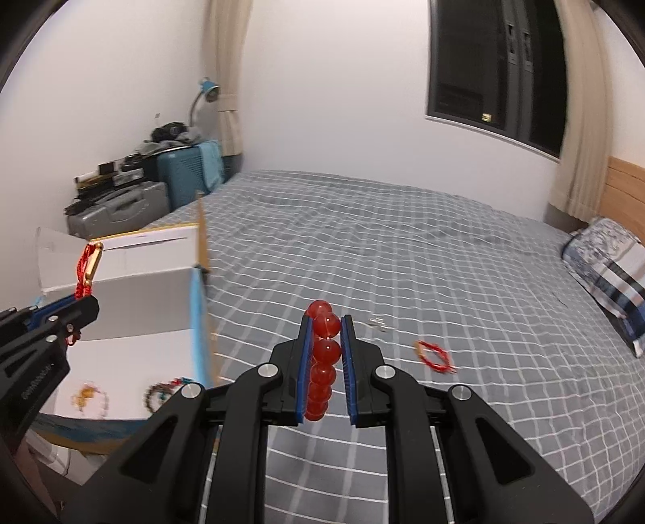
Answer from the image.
how far the bed at (x=403, y=250) from the spot at (x=390, y=384)
Answer in centimetres. Not visible? Then just say "NOT_FOUND".
=> My estimate is 68.8 centimeters.
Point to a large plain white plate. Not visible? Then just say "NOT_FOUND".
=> NOT_FOUND
